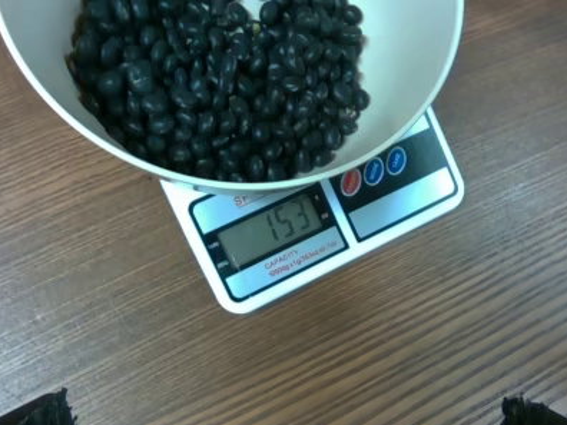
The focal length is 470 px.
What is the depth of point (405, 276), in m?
0.27
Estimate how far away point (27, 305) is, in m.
0.23
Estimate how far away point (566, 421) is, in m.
0.08
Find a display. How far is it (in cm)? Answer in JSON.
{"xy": [287, 222], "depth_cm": 24.2}
